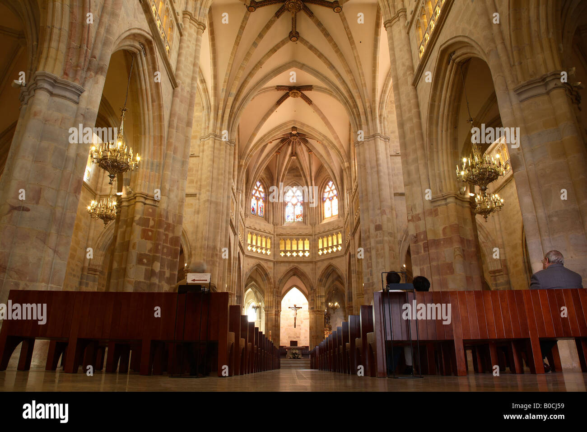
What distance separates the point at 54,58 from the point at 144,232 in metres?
4.27

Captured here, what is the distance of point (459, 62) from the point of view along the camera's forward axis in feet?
31.9

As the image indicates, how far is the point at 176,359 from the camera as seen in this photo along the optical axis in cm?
614

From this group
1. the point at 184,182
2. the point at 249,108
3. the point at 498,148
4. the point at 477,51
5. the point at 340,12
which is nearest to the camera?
the point at 477,51

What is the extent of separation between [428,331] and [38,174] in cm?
599

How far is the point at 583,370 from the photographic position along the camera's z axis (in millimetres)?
4867

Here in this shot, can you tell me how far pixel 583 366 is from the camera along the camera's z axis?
4.97 m

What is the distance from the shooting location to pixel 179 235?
10172 millimetres

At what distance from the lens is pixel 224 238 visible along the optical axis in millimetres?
18094

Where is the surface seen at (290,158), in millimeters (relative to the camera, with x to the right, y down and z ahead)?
(-238, -4672, 31750)

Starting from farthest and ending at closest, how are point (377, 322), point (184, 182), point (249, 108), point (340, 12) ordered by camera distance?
point (249, 108) > point (340, 12) > point (184, 182) > point (377, 322)

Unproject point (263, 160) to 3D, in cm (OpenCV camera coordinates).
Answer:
(-225, -415, 2934)

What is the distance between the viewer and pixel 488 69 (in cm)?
1073

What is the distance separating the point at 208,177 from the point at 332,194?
15.9 m

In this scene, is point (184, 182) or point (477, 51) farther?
point (184, 182)

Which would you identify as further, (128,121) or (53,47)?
(128,121)

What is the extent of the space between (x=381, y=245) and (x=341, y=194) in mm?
13305

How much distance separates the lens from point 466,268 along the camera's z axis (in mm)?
9203

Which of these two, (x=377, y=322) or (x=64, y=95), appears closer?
(x=377, y=322)

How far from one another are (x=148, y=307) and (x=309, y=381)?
96.4 inches

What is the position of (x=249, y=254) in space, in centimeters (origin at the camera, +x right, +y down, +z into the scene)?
(-325, 282, 2889)

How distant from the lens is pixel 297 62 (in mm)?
21281
